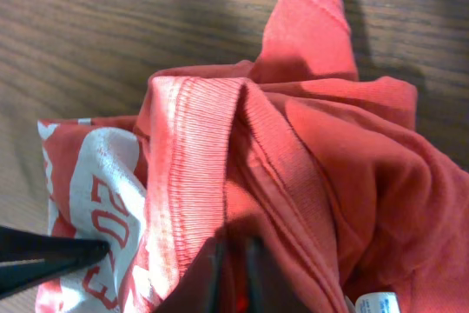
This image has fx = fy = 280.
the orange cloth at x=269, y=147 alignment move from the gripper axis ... 1.2 cm to the right, 3.5 cm up
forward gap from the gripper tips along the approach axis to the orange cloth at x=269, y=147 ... 1.3 cm
